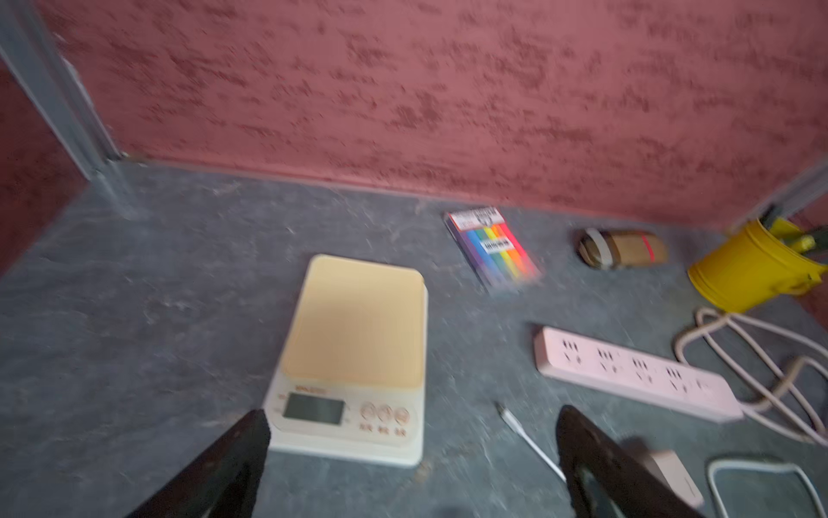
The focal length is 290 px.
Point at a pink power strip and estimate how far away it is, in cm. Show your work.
Position in the image: (608, 367)
Edges: (534, 348), (739, 403)
Size in pixels = sqrt((739 - 534)**2 + (403 - 348)**2) = 212 px
Actual size ~ 23.8 cm
Distance = focal length * actual size / size in pixels = 290 * 23.8 / 212 = 32.6 cm
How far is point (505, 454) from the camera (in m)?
0.272
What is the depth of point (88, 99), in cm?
36.6
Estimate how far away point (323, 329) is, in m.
0.271
